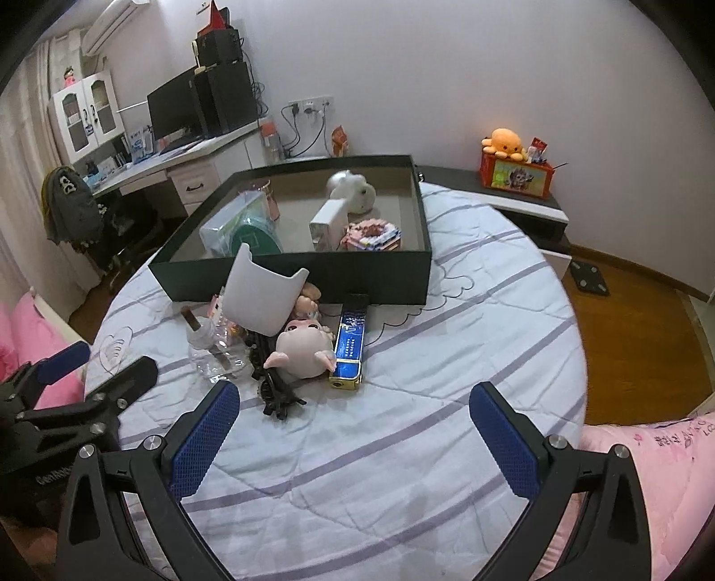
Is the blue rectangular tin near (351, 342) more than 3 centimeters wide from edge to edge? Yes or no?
No
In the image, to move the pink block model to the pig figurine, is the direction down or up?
down
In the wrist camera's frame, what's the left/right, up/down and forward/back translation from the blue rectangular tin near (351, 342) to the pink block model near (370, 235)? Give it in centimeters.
2 right, then 10 up, then 7 forward
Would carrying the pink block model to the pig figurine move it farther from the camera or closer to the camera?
closer
